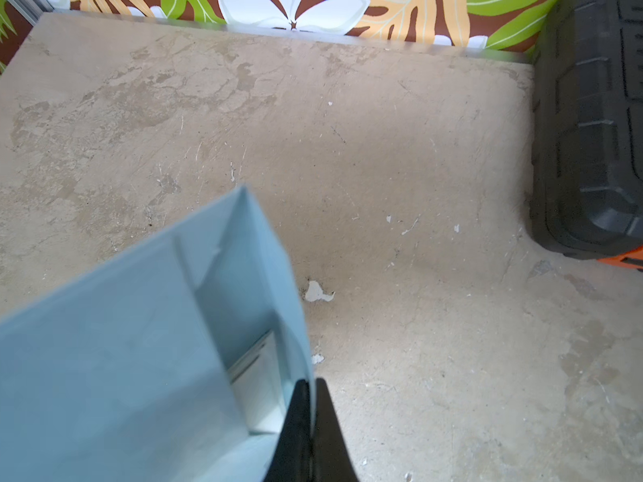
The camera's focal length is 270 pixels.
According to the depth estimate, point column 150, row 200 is 0.328 metres from the camera.
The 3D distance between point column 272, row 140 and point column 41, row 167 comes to 0.320 metres.
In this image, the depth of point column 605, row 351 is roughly 0.262 metres.
